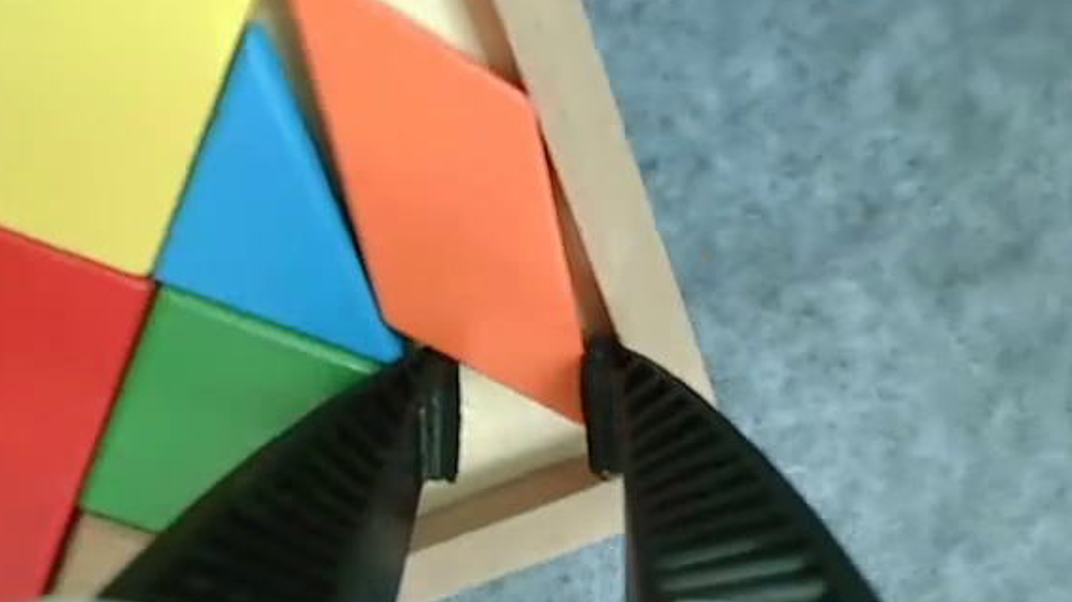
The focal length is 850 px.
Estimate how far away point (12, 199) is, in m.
0.10
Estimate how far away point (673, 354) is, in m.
0.12
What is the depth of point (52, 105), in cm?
10.0
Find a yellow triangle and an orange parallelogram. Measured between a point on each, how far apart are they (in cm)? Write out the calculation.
Yellow triangle: pixel (71, 10), depth: about 9.6 cm
Orange parallelogram: pixel (432, 190), depth: about 11.0 cm
Offset across the image: about 4.4 cm
Depth offset = 11.0 - 9.6 = 1.4 cm
Distance = sqrt(offset across the image^2 + depth offset^2) = sqrt(4.4^2 + 1.4^2) = 4.6 cm
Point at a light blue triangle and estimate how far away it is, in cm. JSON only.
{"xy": [264, 222], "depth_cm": 10.8}
